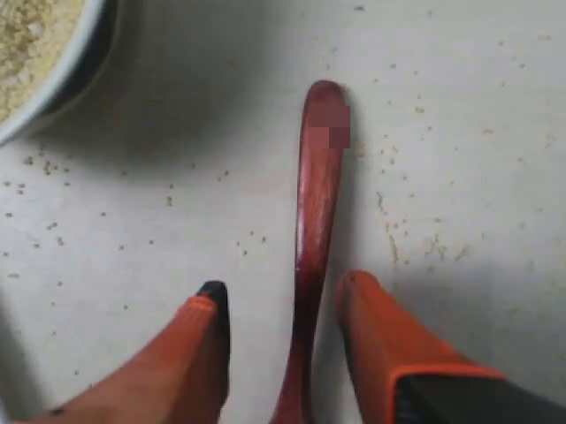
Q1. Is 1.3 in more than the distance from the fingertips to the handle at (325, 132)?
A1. No

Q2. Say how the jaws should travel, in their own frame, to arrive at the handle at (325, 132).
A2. Right: 0.5 in, then up: 1.7 in, then forward: 1.5 in

